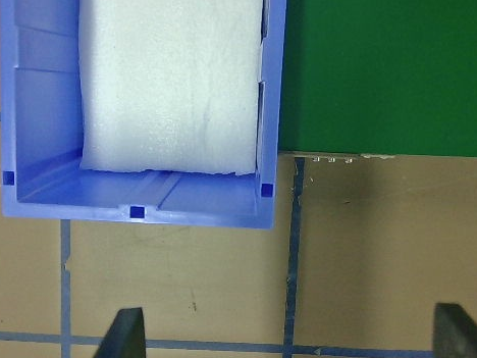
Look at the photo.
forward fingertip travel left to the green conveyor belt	10.0 inches.
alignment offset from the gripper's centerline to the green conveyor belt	4.6 inches to the right, then 3.9 inches up.
